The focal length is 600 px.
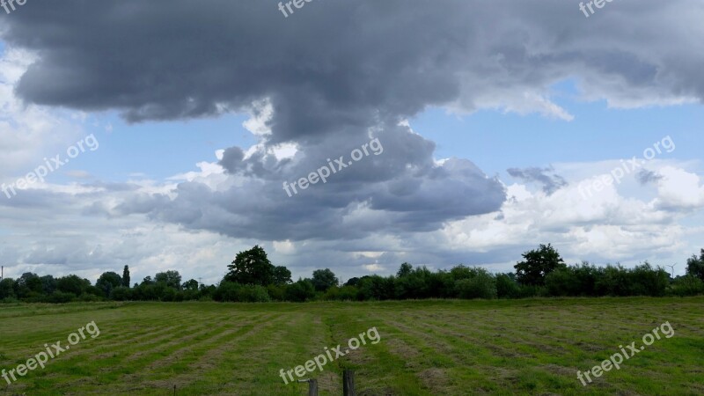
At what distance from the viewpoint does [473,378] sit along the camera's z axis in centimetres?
2295

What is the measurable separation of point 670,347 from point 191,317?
5694cm

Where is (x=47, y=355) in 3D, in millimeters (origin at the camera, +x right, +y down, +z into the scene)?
(-16128, 8308, 31812)

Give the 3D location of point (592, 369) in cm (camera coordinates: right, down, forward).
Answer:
(934, 664, 2334)

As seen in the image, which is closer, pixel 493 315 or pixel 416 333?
pixel 416 333

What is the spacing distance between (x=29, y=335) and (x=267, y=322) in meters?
21.2

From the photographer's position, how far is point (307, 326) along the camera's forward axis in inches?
2189

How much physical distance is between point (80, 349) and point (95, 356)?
4.13m

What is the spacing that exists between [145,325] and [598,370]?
45555 millimetres

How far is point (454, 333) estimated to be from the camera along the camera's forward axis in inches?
1567

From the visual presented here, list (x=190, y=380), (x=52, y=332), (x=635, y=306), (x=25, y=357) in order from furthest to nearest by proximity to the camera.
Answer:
(x=635, y=306)
(x=52, y=332)
(x=25, y=357)
(x=190, y=380)

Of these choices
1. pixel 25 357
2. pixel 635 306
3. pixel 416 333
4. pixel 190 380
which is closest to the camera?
pixel 190 380

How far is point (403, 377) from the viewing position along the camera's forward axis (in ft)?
80.8

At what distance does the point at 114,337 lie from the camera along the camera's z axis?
43.2 m

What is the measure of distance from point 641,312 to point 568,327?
58.3ft

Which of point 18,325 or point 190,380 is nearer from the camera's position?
point 190,380

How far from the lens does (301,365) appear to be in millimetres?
29250

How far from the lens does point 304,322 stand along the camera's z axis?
2424 inches

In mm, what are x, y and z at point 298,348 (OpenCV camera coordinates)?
(-3275, 9284, 37000)

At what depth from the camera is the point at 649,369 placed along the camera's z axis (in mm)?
23688

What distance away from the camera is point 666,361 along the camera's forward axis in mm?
25656

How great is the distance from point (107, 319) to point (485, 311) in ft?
146

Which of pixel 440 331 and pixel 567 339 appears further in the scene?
pixel 440 331
